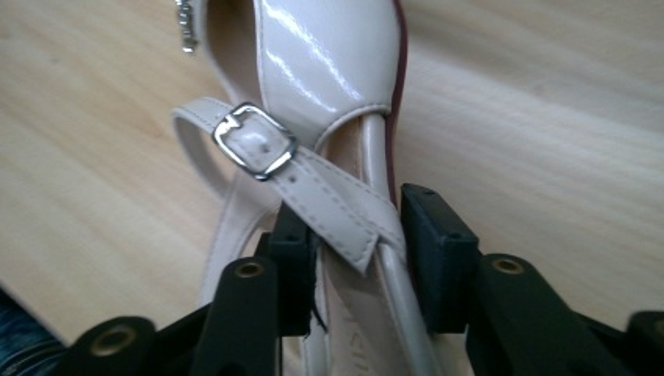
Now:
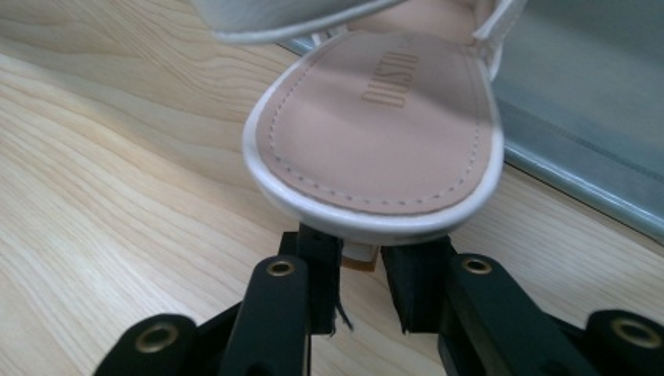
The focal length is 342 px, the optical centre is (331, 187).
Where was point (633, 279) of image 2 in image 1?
out of view
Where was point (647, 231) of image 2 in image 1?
out of view
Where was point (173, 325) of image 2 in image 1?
on the gripper
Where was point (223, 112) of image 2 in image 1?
out of view
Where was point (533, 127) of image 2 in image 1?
out of view
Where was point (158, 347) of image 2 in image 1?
on the gripper
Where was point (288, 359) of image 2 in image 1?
on the gripper
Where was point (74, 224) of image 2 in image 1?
out of view
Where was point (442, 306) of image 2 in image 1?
on the gripper
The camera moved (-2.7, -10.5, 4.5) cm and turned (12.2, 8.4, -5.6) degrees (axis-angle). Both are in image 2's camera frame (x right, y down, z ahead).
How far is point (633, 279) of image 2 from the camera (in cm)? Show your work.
Same point in image 1: out of view, so can't triangulate
Estimated depth ~ 13.7 cm
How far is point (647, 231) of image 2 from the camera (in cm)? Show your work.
Same point in image 1: out of view, so can't triangulate
Estimated depth ~ 13.9 cm
